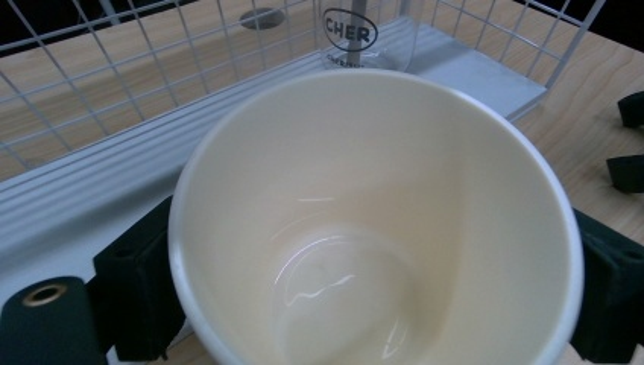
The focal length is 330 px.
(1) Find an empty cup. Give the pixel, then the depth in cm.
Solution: (372, 221), 12.9 cm
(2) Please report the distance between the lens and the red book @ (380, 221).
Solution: red book not found
